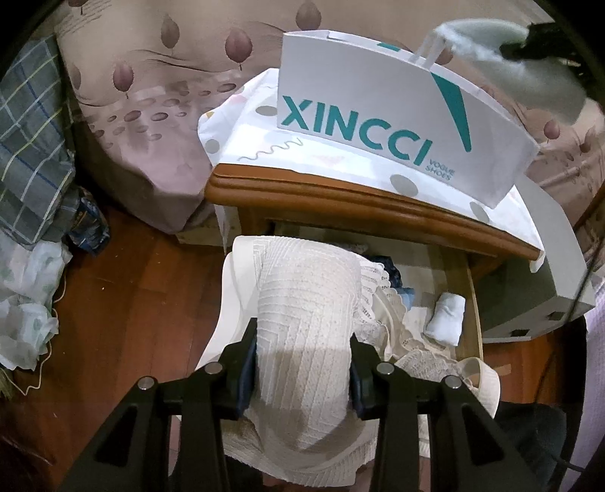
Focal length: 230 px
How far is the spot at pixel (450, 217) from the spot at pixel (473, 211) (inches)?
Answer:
The real-world distance between the spot at pixel (450, 217) and the spot at pixel (473, 211) is approximately 1.7 in.
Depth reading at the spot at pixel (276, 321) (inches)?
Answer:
Measured from the camera, the spot at pixel (276, 321) is 3.7 in away.
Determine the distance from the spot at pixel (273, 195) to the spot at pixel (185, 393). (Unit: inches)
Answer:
The 3D distance between the spot at pixel (273, 195) and the spot at pixel (185, 393) comes to 6.7 in.
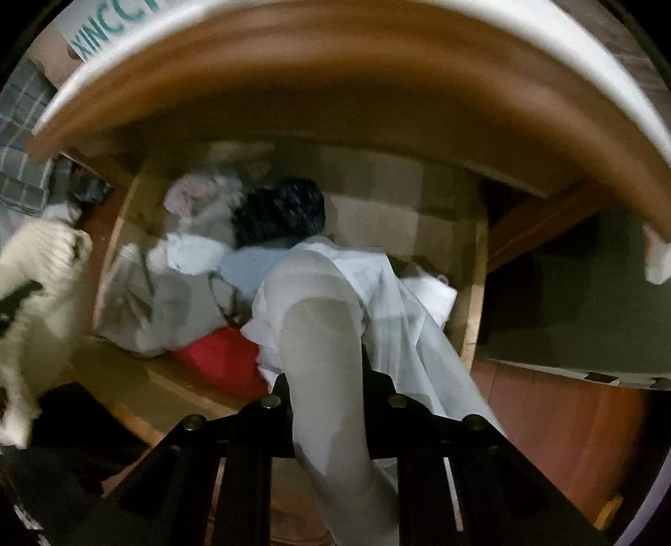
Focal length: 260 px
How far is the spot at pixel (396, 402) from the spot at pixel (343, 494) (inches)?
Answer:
The real-world distance between the spot at pixel (396, 402) and the spot at pixel (343, 494) is approximately 1.5 in.
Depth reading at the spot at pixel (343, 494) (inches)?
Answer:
Measured from the camera, the spot at pixel (343, 494) is 2.4 in away.
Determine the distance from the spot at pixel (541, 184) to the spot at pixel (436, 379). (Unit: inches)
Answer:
The 3D distance between the spot at pixel (541, 184) and the spot at pixel (436, 379) comes to 5.0 in.
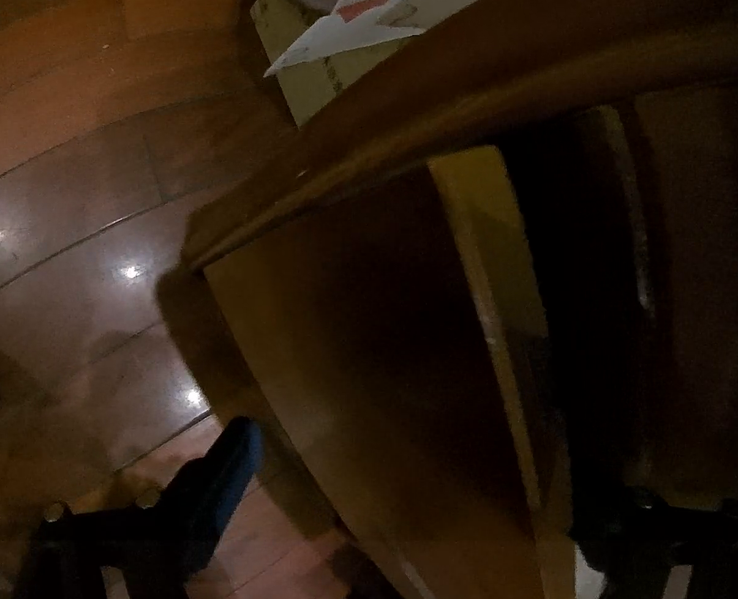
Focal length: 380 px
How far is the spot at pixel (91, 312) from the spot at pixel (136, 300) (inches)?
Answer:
The real-world distance between the spot at pixel (91, 312) and the spot at pixel (136, 300) is approximately 2.1 in.
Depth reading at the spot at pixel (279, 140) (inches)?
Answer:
Measured from the camera, the spot at pixel (279, 140) is 17.1 in away.
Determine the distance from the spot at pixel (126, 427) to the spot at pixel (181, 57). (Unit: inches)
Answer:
The 3D distance between the spot at pixel (126, 427) and the spot at pixel (181, 57) comes to 17.1 in.
